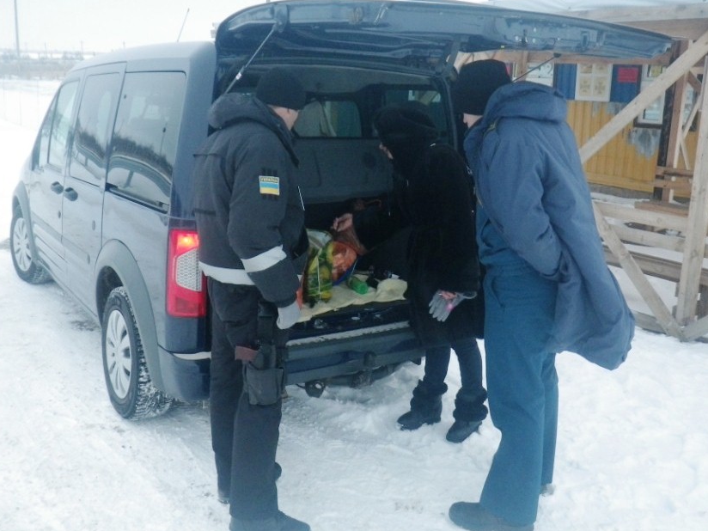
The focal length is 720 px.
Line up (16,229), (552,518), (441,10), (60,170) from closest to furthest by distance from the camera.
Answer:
(441,10) < (552,518) < (60,170) < (16,229)

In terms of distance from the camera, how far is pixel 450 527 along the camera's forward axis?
305cm

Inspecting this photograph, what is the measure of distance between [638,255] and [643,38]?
3.67 meters

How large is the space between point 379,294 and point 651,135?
829 centimetres

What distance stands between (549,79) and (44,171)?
7.37 m

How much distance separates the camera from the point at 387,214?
404 cm

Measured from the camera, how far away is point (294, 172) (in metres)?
2.85

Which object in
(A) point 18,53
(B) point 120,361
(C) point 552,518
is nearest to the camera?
(C) point 552,518

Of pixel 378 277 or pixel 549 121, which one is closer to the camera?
pixel 549 121

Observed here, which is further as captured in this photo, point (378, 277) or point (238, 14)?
point (378, 277)

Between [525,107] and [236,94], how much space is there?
1.11 meters

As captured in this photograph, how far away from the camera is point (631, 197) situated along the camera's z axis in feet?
35.6

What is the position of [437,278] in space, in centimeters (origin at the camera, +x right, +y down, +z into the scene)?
(38, 6, 326)

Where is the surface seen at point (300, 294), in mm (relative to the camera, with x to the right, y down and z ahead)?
(-242, 130, 3270)

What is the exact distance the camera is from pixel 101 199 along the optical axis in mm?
3878

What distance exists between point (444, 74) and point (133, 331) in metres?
2.18

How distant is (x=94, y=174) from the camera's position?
13.3 ft

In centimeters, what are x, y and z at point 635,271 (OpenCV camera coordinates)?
(222, 5, 563)

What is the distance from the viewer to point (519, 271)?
2.86 metres

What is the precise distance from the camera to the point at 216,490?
3276mm

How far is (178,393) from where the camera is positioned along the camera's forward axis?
126 inches

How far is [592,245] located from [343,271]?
1378mm
